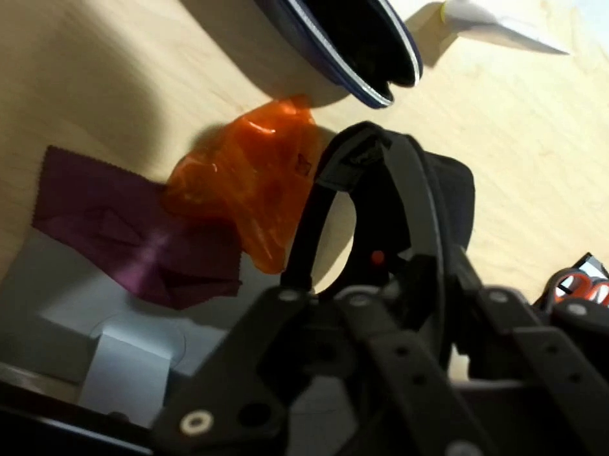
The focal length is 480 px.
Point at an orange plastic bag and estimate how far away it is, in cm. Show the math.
Position in the image: (259, 177)
Edge pixels: (227, 220), (307, 99)
Size in the image = √((307 − 227)² + (220 − 99)²) = 145 px
Actual size ≈ 12.0 cm
Distance from the camera = focal length × actual size ÷ size in the image = 480 × 12.0 ÷ 145 = 39.7 cm
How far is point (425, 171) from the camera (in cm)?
17.7
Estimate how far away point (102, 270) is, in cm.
39.0
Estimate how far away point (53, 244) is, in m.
0.393
